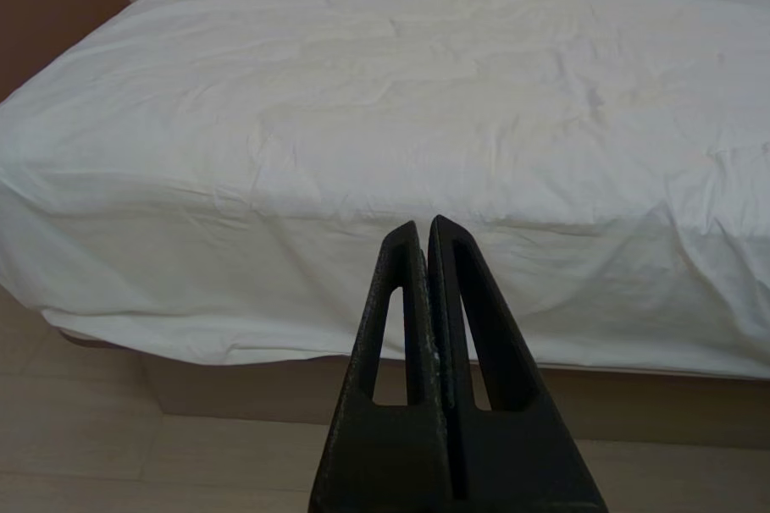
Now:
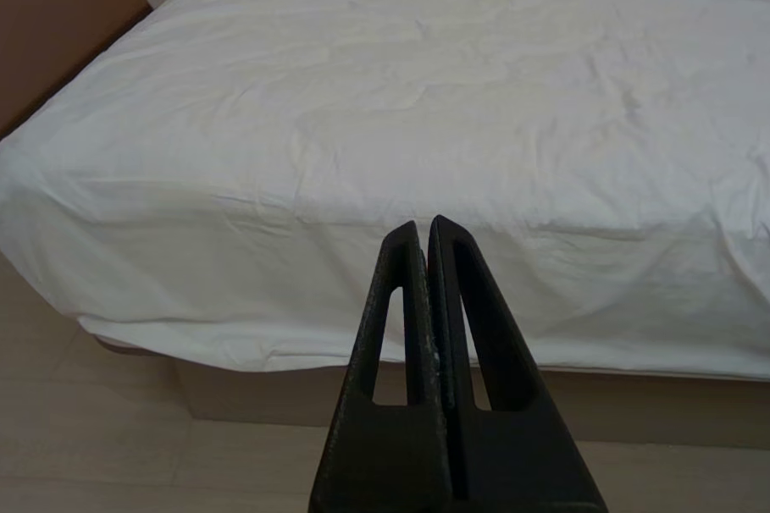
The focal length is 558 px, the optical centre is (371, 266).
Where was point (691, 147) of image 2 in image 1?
[651, 144]
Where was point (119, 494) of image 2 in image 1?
[86, 488]
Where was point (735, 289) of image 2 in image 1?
[691, 285]
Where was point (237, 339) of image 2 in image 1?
[199, 333]
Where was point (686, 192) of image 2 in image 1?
[642, 188]
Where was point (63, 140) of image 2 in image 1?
[23, 131]
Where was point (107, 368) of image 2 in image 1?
[79, 363]
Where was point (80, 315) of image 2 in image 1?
[44, 308]
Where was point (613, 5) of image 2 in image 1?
[589, 5]
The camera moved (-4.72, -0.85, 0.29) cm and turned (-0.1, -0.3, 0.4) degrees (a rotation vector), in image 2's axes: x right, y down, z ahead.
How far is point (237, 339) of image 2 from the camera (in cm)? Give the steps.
Match in image 1: (199, 333)
Lens distortion: small
Corrected for the turn = (199, 333) rotated by (0.1, 0.3, -0.4) degrees = (203, 333)
Parallax in x = 203 - 237 = -34 px
Pixels from centre = 203 - 371 = -168 px
Depth = (focal length * move right - pixels from centre * move ahead) / parallax = (558 * (-4.72) - (-168) * 0.29) / (-34) = (-2633.76 - (-48.72)) / (-34) = -2585.04 / (-34) = 76.0 cm
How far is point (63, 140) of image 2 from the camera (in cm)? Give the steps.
Match in image 1: (23, 131)
Lens distortion: small
Corrected for the turn = (23, 131) rotated by (0.1, 0.3, -0.4) degrees = (26, 133)
Parallax in x = 26 - 63 = -37 px
Pixels from centre = 26 - 371 = -345 px
Depth = (focal length * move right - pixels from centre * move ahead) / parallax = (558 * (-4.72) - (-345) * 0.29) / (-37) = (-2633.76 - (-100.05)) / (-37) = -2533.71 / (-37) = 68.5 cm
